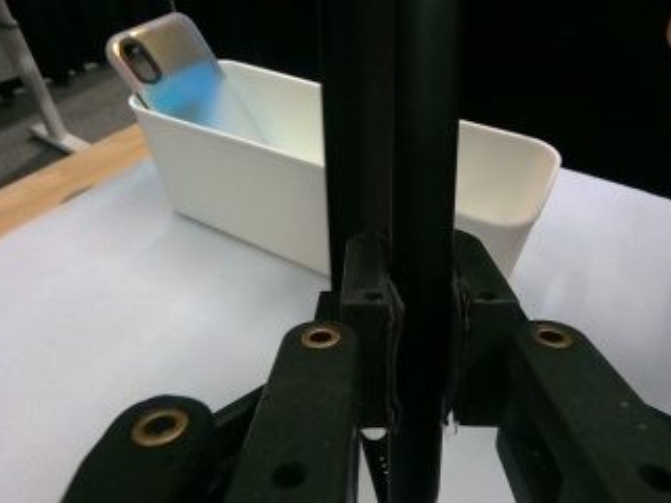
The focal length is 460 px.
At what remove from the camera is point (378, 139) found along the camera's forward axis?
0.385ft

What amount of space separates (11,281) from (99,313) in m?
0.075

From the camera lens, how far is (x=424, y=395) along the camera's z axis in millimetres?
87

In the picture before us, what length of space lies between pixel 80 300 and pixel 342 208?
0.250 metres

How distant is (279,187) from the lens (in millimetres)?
283

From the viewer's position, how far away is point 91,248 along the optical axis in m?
0.347

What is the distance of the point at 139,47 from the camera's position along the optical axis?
31.6cm

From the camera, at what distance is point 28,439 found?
0.793ft

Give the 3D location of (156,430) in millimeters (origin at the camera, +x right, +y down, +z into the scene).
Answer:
(-24, 24, 62)

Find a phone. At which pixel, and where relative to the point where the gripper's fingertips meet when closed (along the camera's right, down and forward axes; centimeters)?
[166, 66], offset (-13.6, -13.9, 21.7)

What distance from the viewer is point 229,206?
32.5 centimetres

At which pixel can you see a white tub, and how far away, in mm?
(269,193), 293 mm

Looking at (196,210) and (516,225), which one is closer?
(516,225)

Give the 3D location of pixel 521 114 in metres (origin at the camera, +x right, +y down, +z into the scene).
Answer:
(0.286, -0.212, 0.681)

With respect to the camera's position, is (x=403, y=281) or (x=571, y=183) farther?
(x=571, y=183)

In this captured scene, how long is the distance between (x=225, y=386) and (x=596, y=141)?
2.035ft

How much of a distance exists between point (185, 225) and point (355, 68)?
11.32 inches

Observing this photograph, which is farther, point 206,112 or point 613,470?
point 206,112

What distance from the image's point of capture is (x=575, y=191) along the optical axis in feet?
1.313
